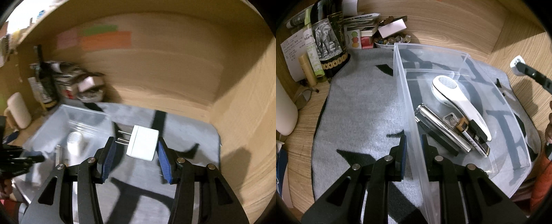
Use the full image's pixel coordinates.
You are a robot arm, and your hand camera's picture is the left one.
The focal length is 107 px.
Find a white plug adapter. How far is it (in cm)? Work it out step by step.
Position in the image: (143, 143)
Endpoints: (129, 140), (156, 146)
Size in the image = √((156 - 129)² + (146 - 140)²) = 28 px
True size ≈ 3.0 cm
Depth = focal length · true size / size in the image = 107 · 3.0 / 28 = 11.5 cm
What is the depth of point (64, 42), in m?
0.322
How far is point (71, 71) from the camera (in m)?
0.346
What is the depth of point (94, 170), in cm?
6.7
